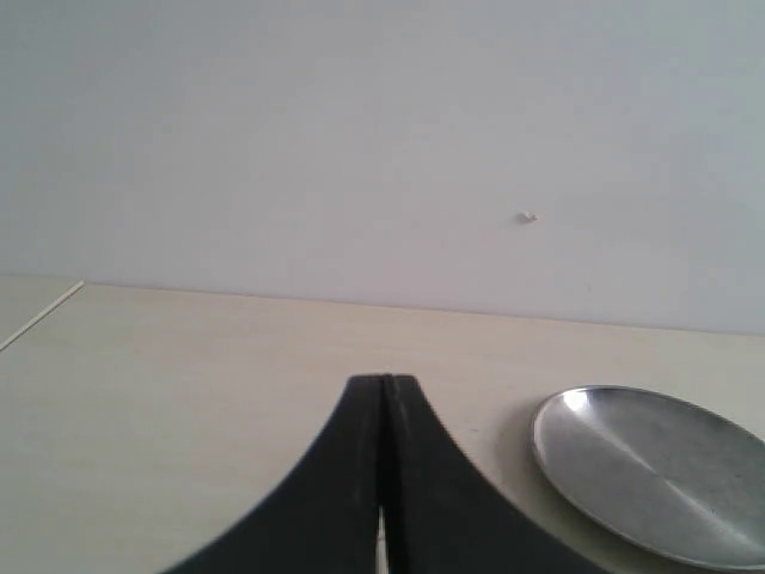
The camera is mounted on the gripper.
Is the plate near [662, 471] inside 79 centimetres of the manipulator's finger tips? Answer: yes
